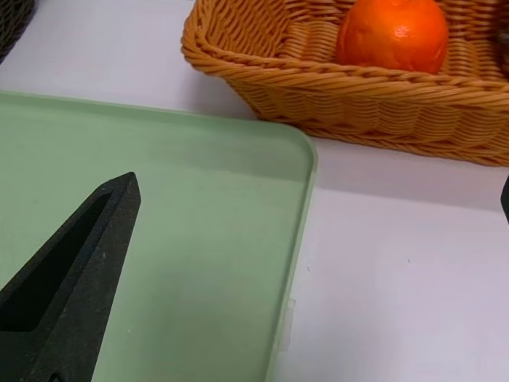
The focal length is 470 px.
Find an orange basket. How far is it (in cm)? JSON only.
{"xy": [470, 114], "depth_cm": 27.3}
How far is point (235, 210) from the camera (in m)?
0.314
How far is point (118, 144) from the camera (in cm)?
35.3
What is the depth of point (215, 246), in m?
0.300
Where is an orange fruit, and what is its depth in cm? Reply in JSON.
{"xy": [392, 36], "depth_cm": 29.5}
